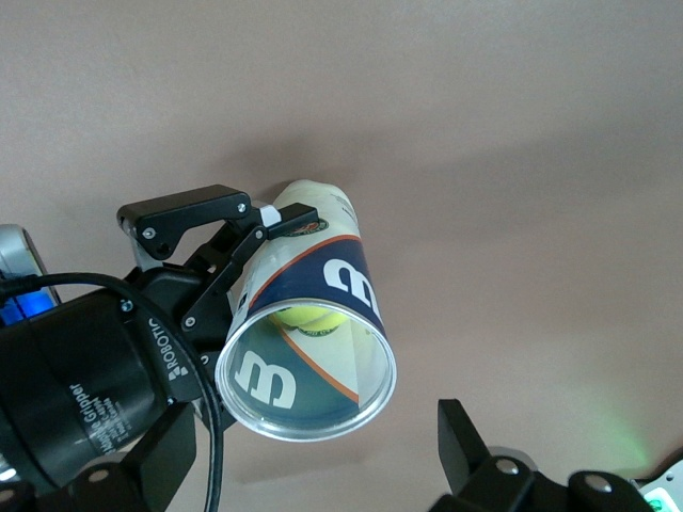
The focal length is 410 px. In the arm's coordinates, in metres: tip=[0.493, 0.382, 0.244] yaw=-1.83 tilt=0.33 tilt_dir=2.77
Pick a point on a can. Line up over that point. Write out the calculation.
Can: at (310, 352)
Where the gripper would land: (327, 306)
Error right in the image ≈ -0.009 m
Error up in the image ≈ -0.021 m
Image right, in the arm's axes = (cos(yaw), sin(yaw)) = (cos(-1.83), sin(-1.83)) = (-0.256, -0.967)
Image up, in the arm's axes = (-sin(yaw), cos(yaw)) = (0.967, -0.256)
Move = error right × image right + error up × image up = -0.009 × (-0.256, -0.967) + (-0.021) × (0.967, -0.256) = (-0.018, 0.014) m
New position = tip + move = (0.493, 0.382) + (-0.018, 0.014) = (0.475, 0.396) m
Distance to move = √((-0.018)² + 0.014²) = 0.023 m
Lined up to begin with (within 0.02 m)? 0.023 ≥ 0.02, so no
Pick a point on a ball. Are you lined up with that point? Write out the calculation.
Ball: at (307, 318)
Where the gripper would land: (327, 306)
Error right in the image ≈ -0.012 m
Error up in the image ≈ -0.007 m
Image right, in the arm's axes = (cos(yaw), sin(yaw)) = (cos(-1.83), sin(-1.83)) = (-0.256, -0.967)
Image up, in the arm's axes = (-sin(yaw), cos(yaw)) = (0.967, -0.256)
Move = error right × image right + error up × image up = -0.012 × (-0.256, -0.967) + (-0.007) × (0.967, -0.256) = (-0.004, 0.013) m
New position = tip + move = (0.493, 0.382) + (-0.004, 0.013) = (0.489, 0.395) m
Distance to move = √((-0.004)² + 0.013²) = 0.014 m
Lined up (within 0.02 m)? 0.014 < 0.02, so yes
